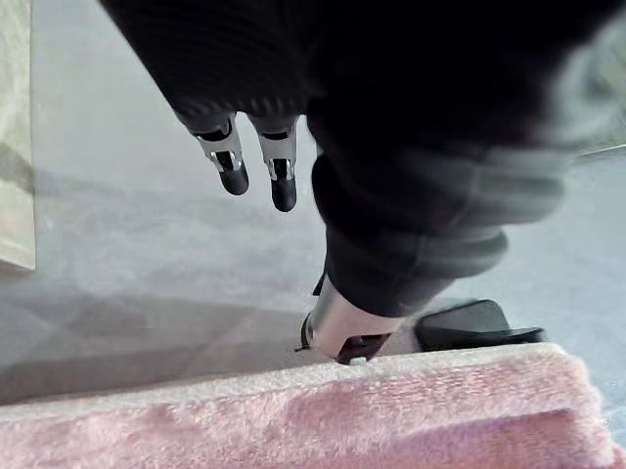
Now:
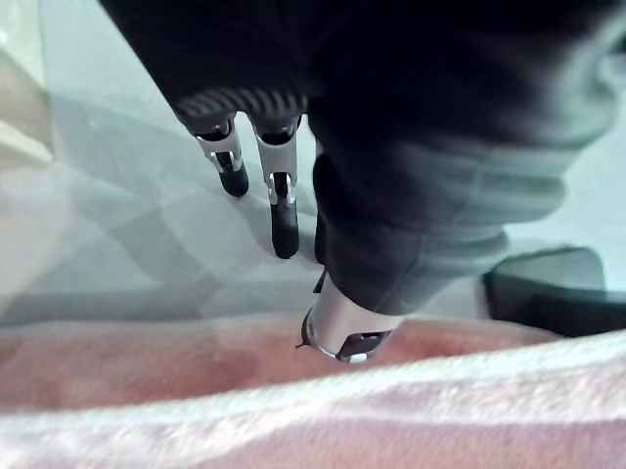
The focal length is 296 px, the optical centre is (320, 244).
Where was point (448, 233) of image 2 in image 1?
on the gripper
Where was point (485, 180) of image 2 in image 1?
on the gripper
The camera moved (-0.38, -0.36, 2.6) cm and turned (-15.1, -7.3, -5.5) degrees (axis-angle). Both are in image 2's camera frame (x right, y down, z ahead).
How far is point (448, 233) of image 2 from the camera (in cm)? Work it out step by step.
In image 1: it moves with the camera, so can't triangulate
Depth by eye: about 6.8 cm
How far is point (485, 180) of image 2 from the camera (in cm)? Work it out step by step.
In image 1: it moves with the camera, so can't triangulate
Depth by eye: about 5.9 cm
